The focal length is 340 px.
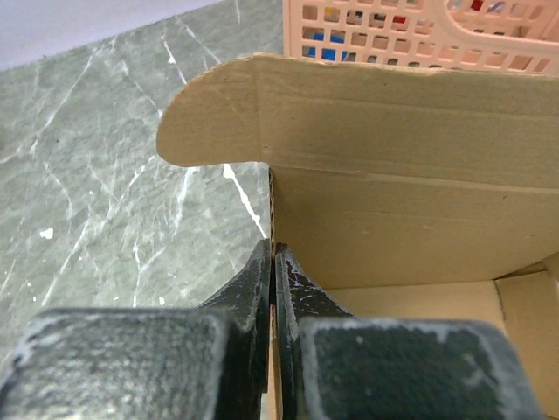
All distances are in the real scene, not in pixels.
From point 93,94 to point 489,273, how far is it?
0.44m

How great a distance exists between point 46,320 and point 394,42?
353 millimetres

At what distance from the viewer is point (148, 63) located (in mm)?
427

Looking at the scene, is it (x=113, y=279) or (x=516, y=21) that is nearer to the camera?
(x=113, y=279)

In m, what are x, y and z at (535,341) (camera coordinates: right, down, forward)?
(0.166, 0.083, 0.218)

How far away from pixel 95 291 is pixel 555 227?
323 millimetres

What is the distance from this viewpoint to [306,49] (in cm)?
35.9

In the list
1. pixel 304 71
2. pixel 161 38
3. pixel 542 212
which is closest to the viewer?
pixel 304 71

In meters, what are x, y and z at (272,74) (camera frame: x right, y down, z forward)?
(-0.002, -0.039, 0.098)

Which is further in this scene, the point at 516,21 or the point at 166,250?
the point at 516,21

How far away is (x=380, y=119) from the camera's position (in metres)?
0.11

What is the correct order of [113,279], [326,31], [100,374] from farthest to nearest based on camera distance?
[326,31] → [113,279] → [100,374]

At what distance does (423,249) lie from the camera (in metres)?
0.20

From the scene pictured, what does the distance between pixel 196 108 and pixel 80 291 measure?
252 mm

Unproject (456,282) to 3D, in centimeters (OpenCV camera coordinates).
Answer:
(12.9, 5.1, 24.7)

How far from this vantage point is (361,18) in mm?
313

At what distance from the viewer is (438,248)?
193mm

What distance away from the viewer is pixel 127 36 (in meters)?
0.46

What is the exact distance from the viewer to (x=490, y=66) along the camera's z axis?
31.0 centimetres

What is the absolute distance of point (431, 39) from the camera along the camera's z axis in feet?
1.00

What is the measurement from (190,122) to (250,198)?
8.54 inches

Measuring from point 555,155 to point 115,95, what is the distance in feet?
1.38

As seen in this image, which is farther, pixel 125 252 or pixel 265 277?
pixel 125 252
